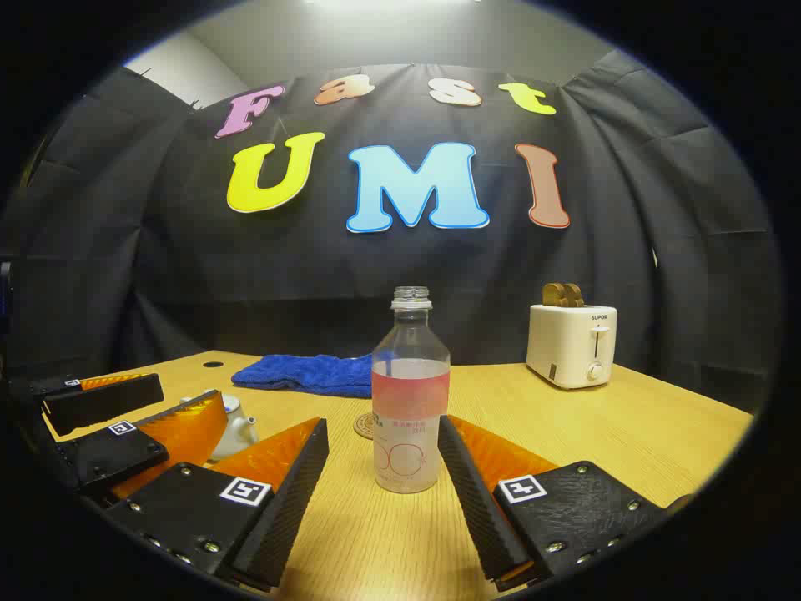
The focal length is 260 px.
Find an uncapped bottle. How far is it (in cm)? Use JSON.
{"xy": [410, 400], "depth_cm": 16.1}
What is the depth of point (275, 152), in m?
0.653
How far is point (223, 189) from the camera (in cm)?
65.6
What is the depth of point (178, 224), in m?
0.694
